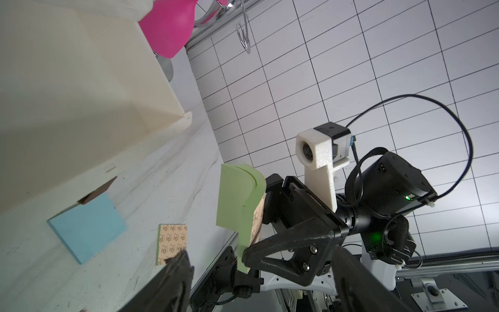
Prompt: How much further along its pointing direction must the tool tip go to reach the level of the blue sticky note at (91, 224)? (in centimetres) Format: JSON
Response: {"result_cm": 14.8}

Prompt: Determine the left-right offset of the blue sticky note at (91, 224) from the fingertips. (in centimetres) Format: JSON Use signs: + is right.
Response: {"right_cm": -27.7}

